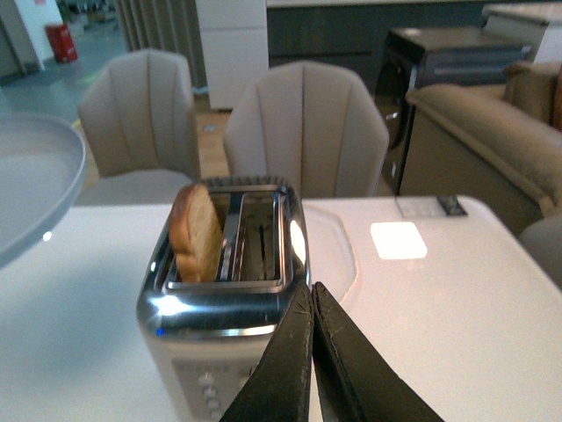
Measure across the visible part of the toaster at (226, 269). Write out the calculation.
Physical size ≈ 24.6 cm
Edges: (159, 372), (285, 182)
Size in the image = sqrt((285 - 159)^2 + (372 - 182)^2) = 228 px
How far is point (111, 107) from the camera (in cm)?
136.0
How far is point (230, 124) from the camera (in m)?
1.02
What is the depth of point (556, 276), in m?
0.58
